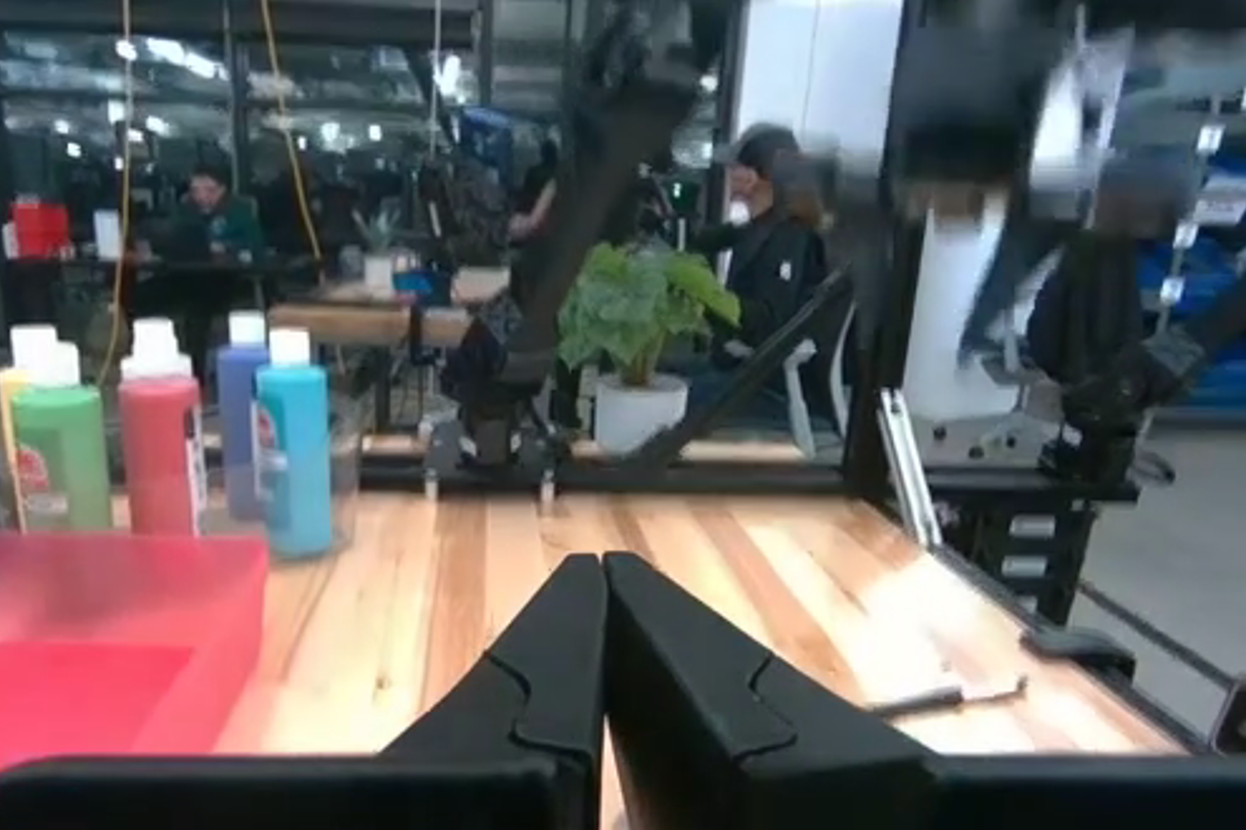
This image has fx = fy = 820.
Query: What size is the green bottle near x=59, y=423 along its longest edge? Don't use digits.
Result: Eleven centimetres
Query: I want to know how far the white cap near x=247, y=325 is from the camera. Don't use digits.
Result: Sixty-seven centimetres
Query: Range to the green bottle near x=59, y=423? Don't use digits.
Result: Forty-nine centimetres
